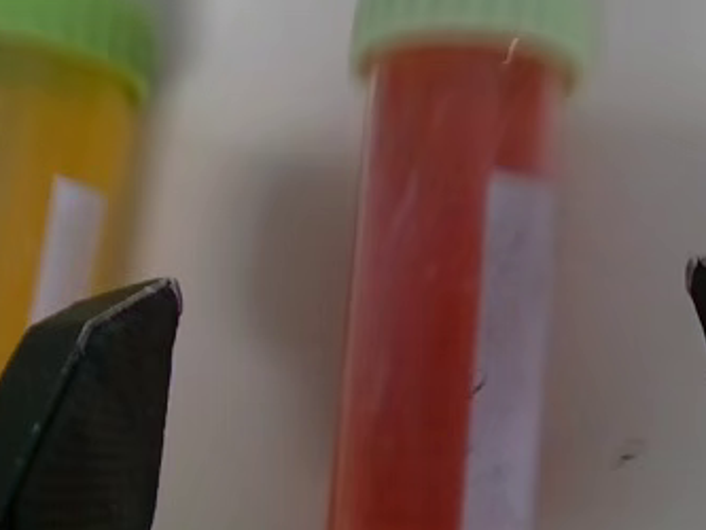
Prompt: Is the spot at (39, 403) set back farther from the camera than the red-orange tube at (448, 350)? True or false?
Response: false

